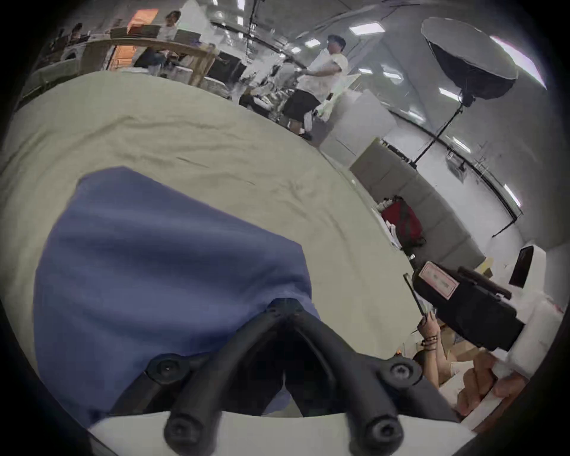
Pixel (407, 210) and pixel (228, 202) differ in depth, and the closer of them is pixel (228, 202).
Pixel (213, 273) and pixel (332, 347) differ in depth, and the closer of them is pixel (332, 347).
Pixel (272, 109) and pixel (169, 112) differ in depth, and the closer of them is pixel (169, 112).
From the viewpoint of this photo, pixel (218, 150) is 11.7in away.
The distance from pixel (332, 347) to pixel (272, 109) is 158.8in.
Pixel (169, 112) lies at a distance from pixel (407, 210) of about 41.6in.
